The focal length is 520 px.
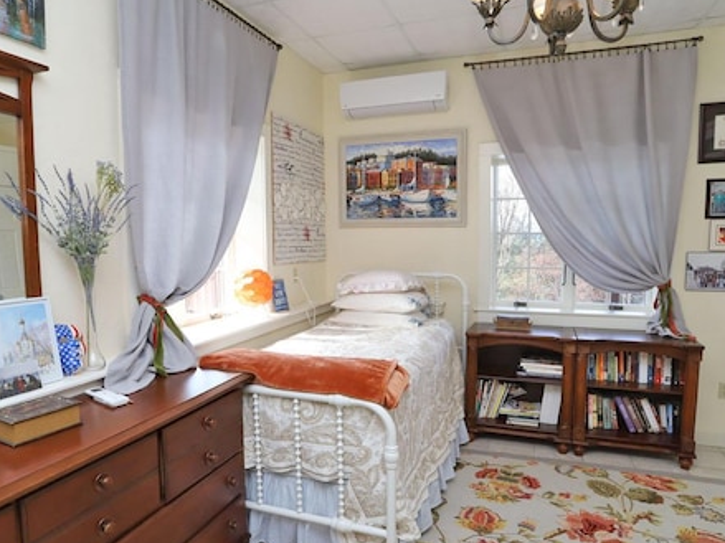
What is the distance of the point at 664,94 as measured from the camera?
340 cm

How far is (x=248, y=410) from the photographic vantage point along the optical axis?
211 cm

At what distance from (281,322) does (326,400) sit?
1331mm

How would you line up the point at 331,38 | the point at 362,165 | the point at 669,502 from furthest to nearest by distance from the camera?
1. the point at 362,165
2. the point at 331,38
3. the point at 669,502

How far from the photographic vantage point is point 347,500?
6.70 ft

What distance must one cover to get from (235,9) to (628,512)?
3.30 m

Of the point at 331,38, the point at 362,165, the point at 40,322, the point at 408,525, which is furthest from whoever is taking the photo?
the point at 362,165

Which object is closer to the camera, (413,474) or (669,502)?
(413,474)

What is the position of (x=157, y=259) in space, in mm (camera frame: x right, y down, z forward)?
(-870, -47, 2157)

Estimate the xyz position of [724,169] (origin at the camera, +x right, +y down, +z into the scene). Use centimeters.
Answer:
(222, -62, 341)

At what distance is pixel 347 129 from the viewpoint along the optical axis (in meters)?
4.04

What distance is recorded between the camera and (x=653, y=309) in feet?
11.7

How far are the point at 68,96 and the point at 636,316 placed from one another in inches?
138

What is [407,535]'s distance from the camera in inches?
79.3

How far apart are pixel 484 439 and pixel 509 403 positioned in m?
0.30

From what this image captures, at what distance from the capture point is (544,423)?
3.46 m

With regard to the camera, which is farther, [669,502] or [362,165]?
[362,165]

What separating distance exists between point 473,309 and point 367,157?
4.54 feet

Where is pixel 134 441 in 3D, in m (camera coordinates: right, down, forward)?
(-0.66, 0.49, 1.45)

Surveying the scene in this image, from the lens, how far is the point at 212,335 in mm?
2561

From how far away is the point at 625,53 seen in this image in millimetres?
3453

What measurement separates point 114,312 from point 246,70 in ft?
4.87

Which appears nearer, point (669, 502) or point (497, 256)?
point (669, 502)
